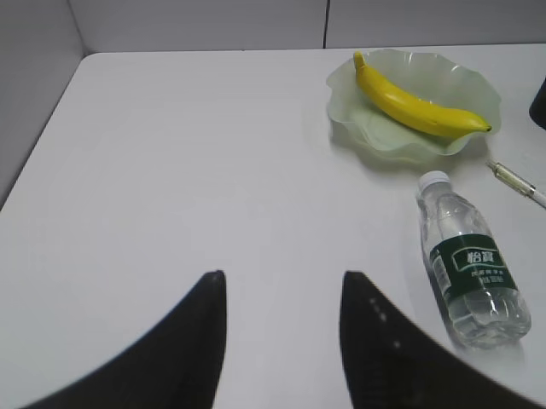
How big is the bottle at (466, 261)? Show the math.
Physical span: about 17.5 cm
Endpoints: (429, 173), (501, 343)
Span in the image = sqrt((501 - 429)^2 + (343 - 173)^2) = 185 px
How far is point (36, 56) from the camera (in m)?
0.547
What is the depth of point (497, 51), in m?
0.696
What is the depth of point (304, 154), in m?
0.519
